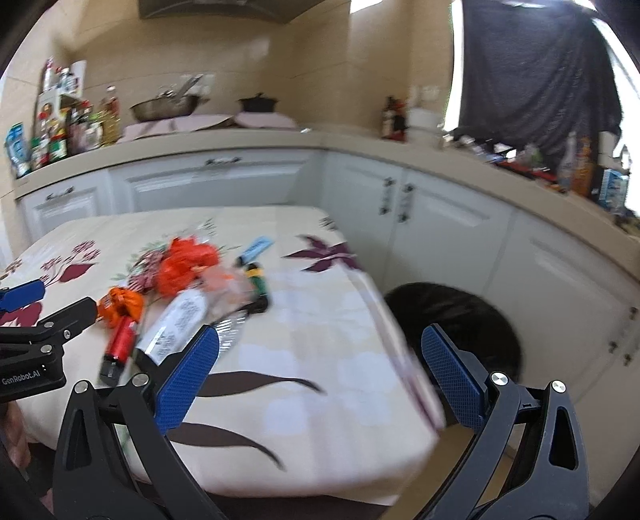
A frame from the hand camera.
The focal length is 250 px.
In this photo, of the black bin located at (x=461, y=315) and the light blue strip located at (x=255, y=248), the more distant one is the black bin.
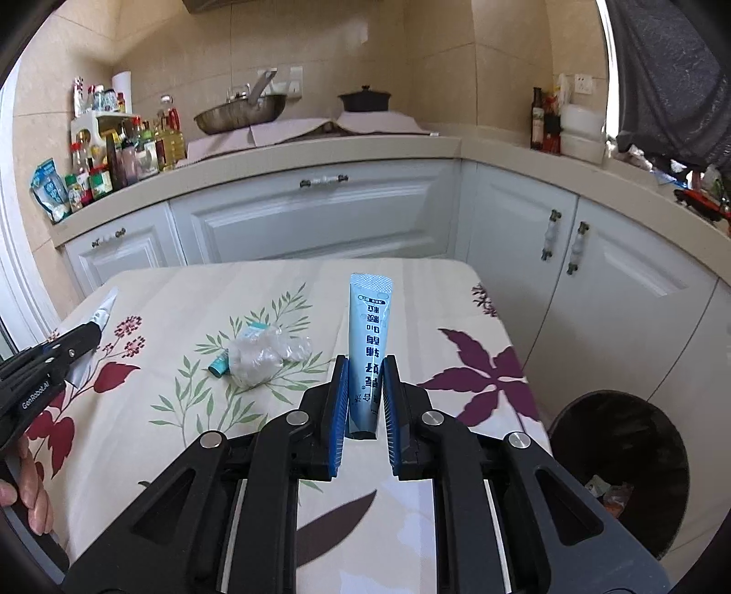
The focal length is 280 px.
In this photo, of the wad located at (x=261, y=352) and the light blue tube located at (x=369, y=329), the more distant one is the wad.
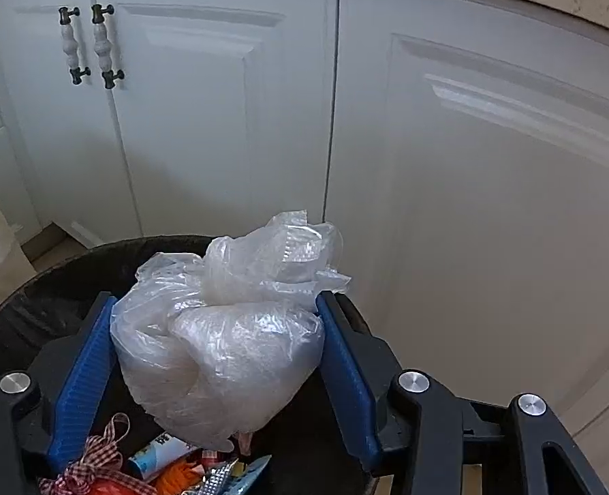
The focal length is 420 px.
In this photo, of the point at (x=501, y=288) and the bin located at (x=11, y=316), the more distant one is the point at (x=501, y=288).
